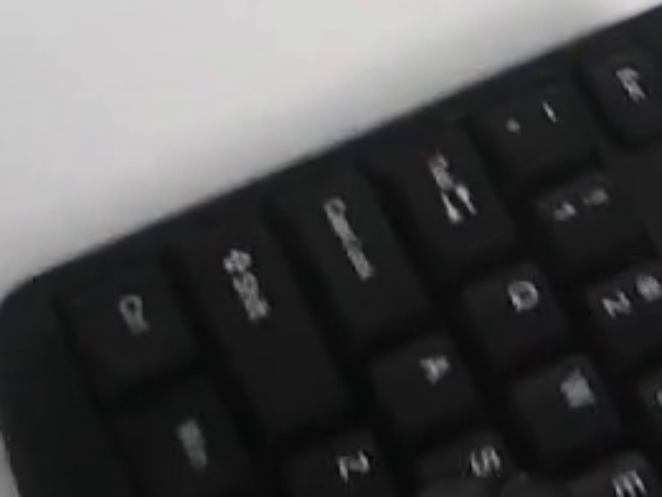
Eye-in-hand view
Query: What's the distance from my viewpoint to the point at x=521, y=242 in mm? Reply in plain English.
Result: The camera is separated from the point at x=521, y=242 by 210mm.
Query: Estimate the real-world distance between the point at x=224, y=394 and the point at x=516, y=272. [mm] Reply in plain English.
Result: Going straight from the point at x=224, y=394 to the point at x=516, y=272 covers 52mm.
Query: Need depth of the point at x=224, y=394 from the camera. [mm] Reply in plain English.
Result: Relative to the camera, the point at x=224, y=394 sits at a depth of 207mm.
